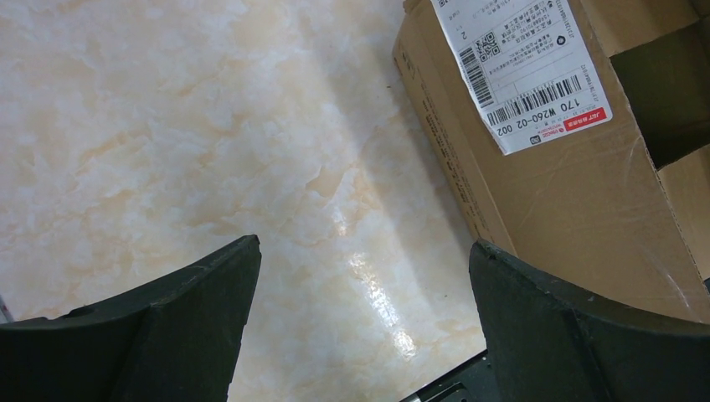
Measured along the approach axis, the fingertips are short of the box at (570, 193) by 70 mm.
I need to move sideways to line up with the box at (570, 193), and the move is 133 mm to the right.
